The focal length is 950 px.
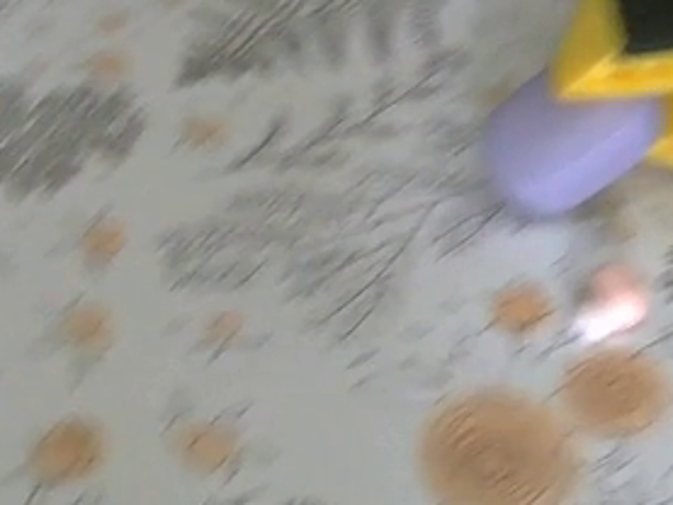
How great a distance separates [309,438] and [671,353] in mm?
110

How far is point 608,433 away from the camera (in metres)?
0.260

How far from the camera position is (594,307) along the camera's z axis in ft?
0.911

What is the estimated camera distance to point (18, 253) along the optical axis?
12.02 inches

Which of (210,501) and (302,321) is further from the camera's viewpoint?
(302,321)

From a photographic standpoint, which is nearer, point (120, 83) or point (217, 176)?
point (217, 176)

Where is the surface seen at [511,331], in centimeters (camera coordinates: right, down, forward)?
(5.2, 2.4, 28.4)

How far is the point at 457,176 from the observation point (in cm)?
33.1

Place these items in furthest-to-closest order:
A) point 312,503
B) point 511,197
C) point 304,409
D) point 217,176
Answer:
point 217,176 → point 511,197 → point 304,409 → point 312,503

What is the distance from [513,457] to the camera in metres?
0.255

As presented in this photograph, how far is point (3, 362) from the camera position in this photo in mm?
276

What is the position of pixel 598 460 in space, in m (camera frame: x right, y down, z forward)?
(0.071, 0.056, 0.254)

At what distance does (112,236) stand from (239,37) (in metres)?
0.117

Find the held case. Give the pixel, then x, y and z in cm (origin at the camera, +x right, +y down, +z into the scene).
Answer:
[572, 146], at (7.3, -3.2, 29.5)

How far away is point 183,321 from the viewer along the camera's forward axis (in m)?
0.286

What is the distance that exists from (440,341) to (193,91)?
0.484 feet

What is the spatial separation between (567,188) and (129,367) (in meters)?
0.145

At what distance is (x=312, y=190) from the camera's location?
1.071 ft
